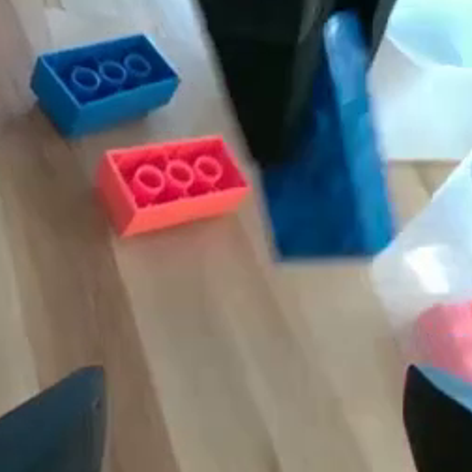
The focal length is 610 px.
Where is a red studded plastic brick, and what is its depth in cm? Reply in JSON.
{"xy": [461, 341], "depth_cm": 28.3}
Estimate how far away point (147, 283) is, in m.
0.261
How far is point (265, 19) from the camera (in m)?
0.142
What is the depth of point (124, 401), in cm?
23.0
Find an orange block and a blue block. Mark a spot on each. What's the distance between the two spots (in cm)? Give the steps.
Orange block: pixel (175, 182), depth ≈ 26.6 cm
Blue block: pixel (103, 81), depth ≈ 27.9 cm
Difference across the image ≈ 5.9 cm
Depth difference = 27.9 − 26.6 = 1.3 cm
Total distance = √(difference across the image² + depth difference²) = √(5.9² + 1.3²) = 6.0 cm
